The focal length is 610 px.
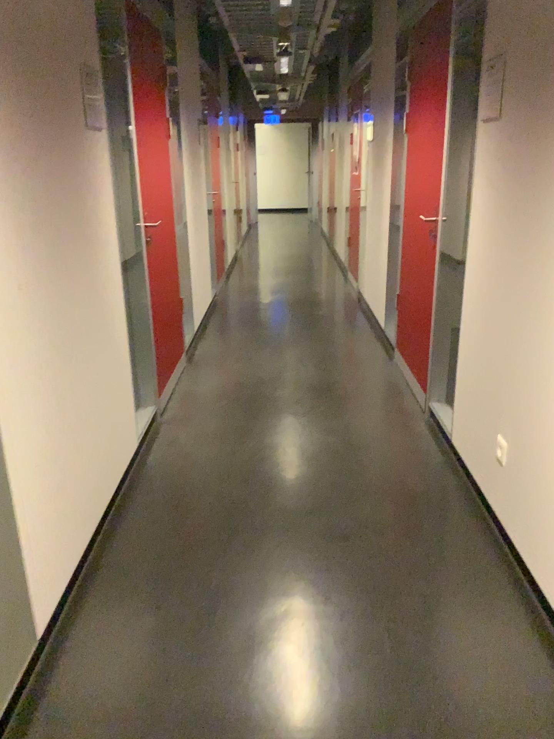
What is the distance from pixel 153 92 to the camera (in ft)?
11.1

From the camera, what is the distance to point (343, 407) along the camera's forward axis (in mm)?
3541

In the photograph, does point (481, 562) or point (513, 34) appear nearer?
point (513, 34)

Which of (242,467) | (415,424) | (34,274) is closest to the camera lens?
(34,274)

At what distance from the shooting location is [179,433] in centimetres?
326

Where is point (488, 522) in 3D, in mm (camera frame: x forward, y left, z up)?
(2381, -822, -625)

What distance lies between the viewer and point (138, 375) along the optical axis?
309 centimetres

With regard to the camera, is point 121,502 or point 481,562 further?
point 121,502

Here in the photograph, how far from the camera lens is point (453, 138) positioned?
2854 mm

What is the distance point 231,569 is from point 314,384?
188cm

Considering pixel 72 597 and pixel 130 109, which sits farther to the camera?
pixel 130 109

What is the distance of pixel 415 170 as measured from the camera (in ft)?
11.5

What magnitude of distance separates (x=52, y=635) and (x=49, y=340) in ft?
2.90

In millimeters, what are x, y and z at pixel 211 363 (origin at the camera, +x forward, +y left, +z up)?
(4316, 458, -17)

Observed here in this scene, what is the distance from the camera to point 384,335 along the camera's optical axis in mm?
4539

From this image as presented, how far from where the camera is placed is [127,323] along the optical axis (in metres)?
2.87

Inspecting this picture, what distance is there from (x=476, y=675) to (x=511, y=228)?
141 cm

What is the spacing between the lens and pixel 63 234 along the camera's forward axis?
197 centimetres

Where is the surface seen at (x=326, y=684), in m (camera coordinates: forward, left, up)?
(1.68, -0.14, -0.88)

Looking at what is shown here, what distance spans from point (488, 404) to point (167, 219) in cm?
221

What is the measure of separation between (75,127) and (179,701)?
5.99 feet

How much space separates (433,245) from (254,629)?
2305 millimetres

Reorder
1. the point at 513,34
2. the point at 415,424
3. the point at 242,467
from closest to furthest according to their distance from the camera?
1. the point at 513,34
2. the point at 242,467
3. the point at 415,424
